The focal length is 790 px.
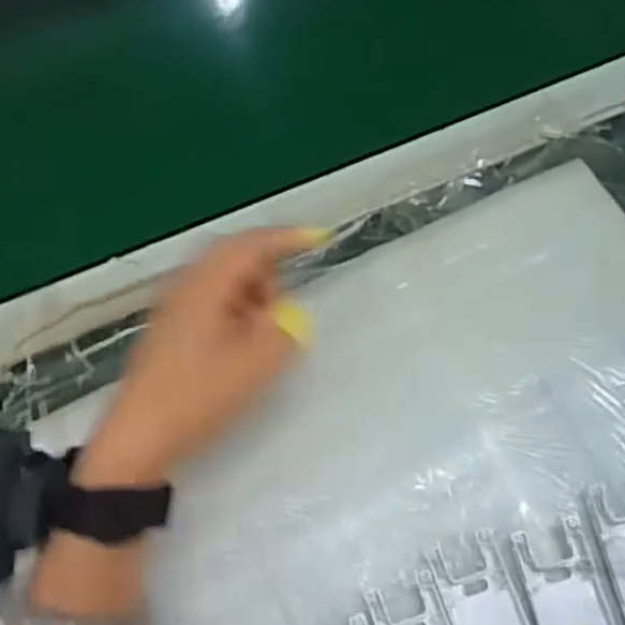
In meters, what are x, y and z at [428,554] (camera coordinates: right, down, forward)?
(0.065, 0.135, 0.434)

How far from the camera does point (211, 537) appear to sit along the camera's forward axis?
460 mm

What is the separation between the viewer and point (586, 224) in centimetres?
51.2

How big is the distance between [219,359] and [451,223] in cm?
20.2

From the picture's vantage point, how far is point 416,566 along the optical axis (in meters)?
0.433

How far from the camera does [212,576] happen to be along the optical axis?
17.65 inches

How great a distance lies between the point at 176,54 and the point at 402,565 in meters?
0.827

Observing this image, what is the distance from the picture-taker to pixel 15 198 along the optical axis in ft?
3.967

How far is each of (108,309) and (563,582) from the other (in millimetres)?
319

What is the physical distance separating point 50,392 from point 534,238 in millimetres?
319

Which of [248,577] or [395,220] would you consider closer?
[248,577]

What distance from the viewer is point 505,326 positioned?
48.8 cm

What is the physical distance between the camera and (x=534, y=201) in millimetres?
522

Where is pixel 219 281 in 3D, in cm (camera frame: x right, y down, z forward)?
(-4.5, -1.5, 39.4)

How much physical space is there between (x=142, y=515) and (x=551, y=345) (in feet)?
0.864

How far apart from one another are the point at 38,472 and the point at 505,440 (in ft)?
0.844

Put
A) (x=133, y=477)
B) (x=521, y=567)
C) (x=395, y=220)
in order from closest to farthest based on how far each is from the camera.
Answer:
(x=133, y=477)
(x=521, y=567)
(x=395, y=220)

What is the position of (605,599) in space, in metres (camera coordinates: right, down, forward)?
(0.158, 0.155, 0.417)

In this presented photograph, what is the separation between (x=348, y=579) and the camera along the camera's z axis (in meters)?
0.438

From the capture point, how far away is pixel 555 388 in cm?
47.5

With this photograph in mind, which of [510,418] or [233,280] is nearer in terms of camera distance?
[233,280]

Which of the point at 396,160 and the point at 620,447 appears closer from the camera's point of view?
the point at 620,447

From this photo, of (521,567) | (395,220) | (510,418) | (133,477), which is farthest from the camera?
(395,220)
